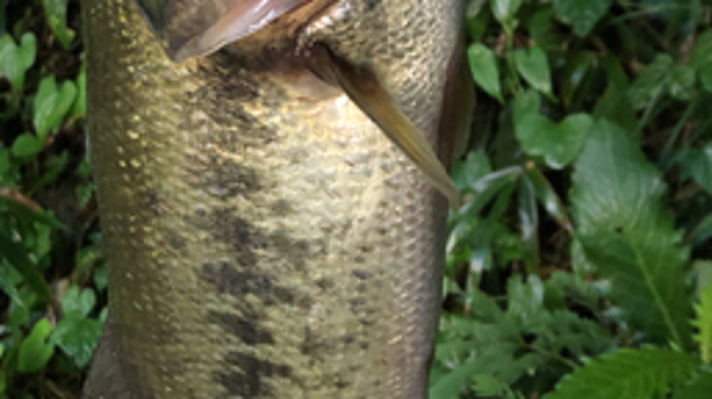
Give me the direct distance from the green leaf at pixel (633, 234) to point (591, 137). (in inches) 1.4 inches
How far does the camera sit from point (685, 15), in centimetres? 41.8 centimetres
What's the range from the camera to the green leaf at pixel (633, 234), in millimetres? 360 millimetres
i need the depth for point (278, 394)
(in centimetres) 25.6 centimetres
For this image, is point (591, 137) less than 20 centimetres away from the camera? no
